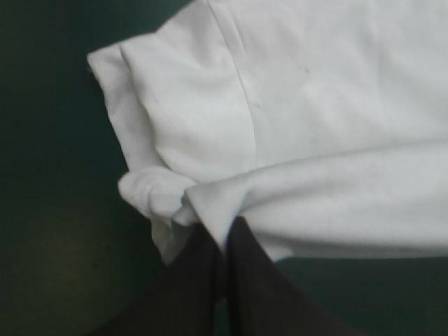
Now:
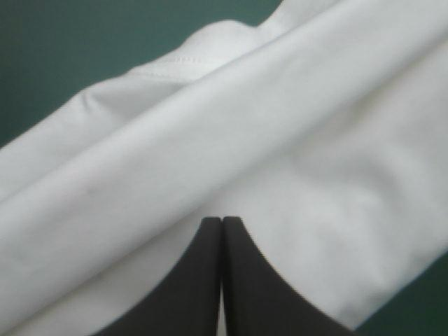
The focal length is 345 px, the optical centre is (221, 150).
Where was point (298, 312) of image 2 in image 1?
on the gripper
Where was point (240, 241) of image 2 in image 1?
on the gripper
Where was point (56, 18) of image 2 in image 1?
out of view
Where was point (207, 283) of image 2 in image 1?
on the gripper
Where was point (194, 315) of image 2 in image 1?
on the gripper
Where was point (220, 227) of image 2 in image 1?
on the gripper
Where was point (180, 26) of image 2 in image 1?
out of view
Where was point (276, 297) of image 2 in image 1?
on the gripper
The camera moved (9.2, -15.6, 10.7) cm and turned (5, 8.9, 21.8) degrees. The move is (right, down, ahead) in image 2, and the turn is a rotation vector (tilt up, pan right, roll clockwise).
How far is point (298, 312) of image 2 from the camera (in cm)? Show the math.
In image 1: it moves with the camera, so can't triangulate
Estimated depth ≈ 6.5 cm
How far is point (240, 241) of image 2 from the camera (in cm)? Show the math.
In image 1: it moves with the camera, so can't triangulate
Estimated depth ≈ 9.7 cm
